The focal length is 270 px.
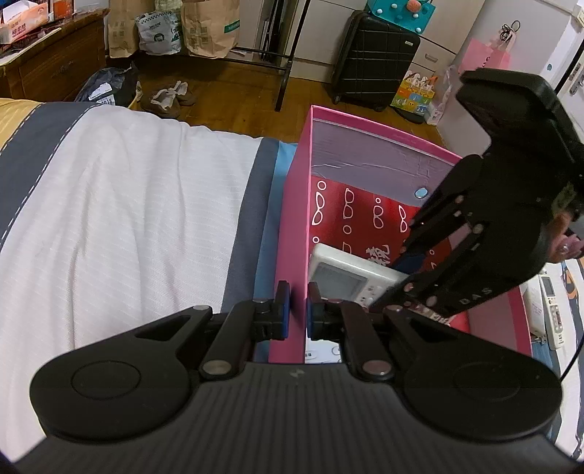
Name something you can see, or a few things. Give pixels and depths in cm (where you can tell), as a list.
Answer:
- held remote (347,277): 20.0 cm
- black suitcase (372,58): 114.2 cm
- pink box (292,219)

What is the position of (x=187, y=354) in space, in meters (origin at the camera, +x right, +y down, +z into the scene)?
(-0.030, 0.036, 0.066)

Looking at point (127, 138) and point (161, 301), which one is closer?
point (161, 301)

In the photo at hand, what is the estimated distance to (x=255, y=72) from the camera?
137.1cm

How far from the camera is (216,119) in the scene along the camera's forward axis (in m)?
1.050

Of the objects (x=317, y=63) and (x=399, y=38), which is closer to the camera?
(x=399, y=38)

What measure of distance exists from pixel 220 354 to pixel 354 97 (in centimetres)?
150.9

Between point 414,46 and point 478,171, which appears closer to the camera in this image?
point 478,171

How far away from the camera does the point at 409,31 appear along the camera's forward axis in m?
1.014

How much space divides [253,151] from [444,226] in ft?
0.834

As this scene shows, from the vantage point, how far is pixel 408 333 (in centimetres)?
7.2

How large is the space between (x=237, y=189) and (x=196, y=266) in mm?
106

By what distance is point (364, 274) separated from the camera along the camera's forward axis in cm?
19.5

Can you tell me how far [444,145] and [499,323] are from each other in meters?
1.586

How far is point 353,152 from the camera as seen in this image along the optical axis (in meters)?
0.278

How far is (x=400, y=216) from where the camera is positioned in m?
0.321

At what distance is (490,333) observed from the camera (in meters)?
0.199

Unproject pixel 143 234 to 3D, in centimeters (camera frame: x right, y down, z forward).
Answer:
(-15.2, 0.9, 24.6)
